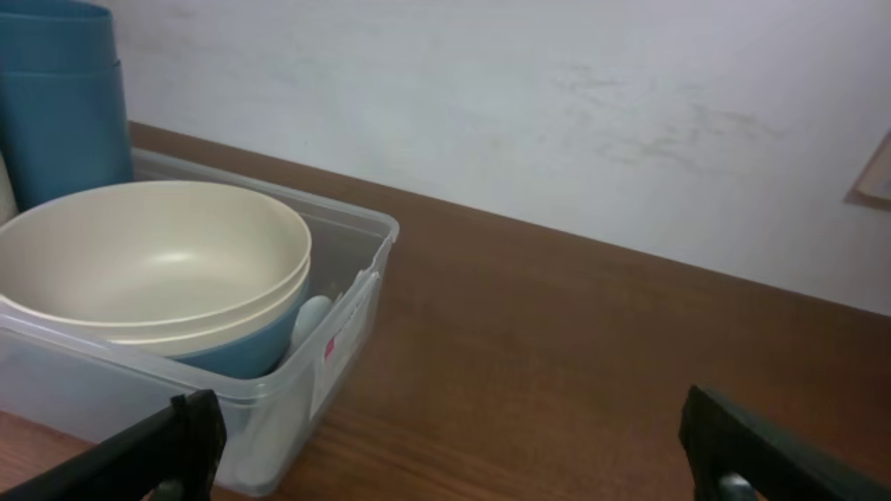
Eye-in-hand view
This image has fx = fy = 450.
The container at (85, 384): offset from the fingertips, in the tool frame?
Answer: left 167 mm; down 74 mm; forward 91 mm
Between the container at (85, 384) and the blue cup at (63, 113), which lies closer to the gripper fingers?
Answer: container
